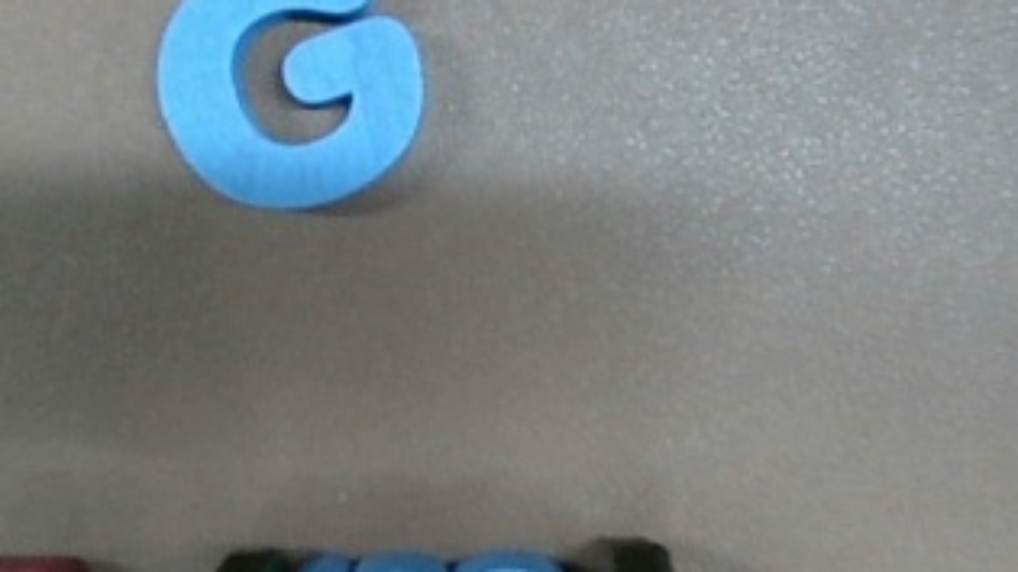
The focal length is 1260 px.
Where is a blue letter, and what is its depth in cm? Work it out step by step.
Position in the image: (363, 66)
Edge pixels: (182, 147), (388, 19)
Apparent size = sqrt((388 - 182)^2 + (147 - 19)^2) = 243 px
True size: about 2.9 cm
Depth = focal length * true size / apparent size = 1260 * 2.9 / 243 = 15.0 cm
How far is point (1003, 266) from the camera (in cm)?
15.8
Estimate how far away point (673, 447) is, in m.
0.156
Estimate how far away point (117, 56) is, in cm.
15.7
